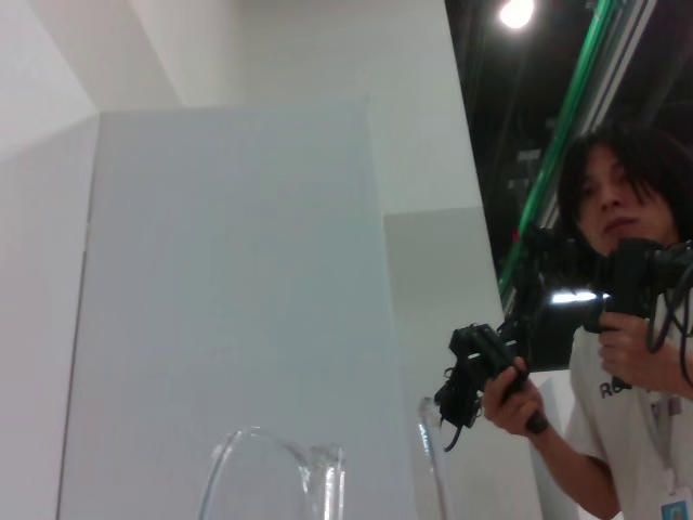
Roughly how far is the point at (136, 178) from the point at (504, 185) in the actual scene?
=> 383 cm
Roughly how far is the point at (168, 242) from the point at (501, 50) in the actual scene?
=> 314 cm
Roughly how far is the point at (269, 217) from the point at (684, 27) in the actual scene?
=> 301 cm
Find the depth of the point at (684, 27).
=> 312 cm
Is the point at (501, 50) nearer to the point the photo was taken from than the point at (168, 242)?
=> no
